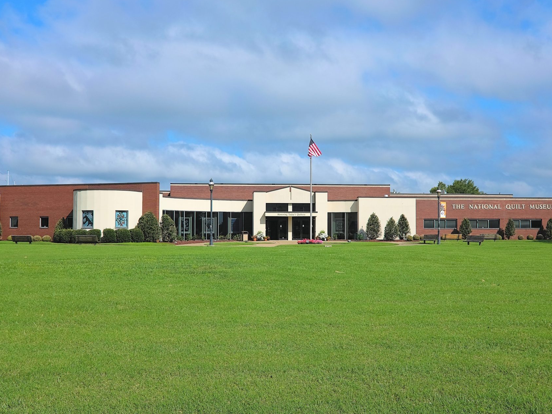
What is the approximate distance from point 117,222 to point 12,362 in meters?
38.7

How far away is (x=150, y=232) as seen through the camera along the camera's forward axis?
43349 millimetres

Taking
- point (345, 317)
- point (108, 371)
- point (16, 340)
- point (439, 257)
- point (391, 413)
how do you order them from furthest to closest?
point (439, 257)
point (345, 317)
point (16, 340)
point (108, 371)
point (391, 413)

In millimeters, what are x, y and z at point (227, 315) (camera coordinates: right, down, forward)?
(-880, 1989, 9260)

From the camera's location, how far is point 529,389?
5533 mm

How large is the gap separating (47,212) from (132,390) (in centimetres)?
4653

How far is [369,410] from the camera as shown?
16.8ft

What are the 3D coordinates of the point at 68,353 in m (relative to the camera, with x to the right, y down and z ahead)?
(-2.85, 2.02, 7.03)

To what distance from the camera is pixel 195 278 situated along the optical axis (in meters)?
13.1

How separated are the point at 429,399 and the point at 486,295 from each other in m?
6.73

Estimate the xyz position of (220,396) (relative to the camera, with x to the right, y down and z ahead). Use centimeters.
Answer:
(-60, 205, 549)

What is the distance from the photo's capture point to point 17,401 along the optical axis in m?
5.47

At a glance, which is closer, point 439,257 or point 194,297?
point 194,297

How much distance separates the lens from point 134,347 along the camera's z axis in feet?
23.9

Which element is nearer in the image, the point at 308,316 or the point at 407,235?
the point at 308,316

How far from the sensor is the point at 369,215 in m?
52.6

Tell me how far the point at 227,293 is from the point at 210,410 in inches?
244

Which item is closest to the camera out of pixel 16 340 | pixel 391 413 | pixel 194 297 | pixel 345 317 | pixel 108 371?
pixel 391 413

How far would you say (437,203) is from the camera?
5356cm

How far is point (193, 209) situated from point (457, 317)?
42.7 meters

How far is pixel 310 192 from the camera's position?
48495 millimetres

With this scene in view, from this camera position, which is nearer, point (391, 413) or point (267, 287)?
point (391, 413)

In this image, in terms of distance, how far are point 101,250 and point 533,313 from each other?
70.9ft
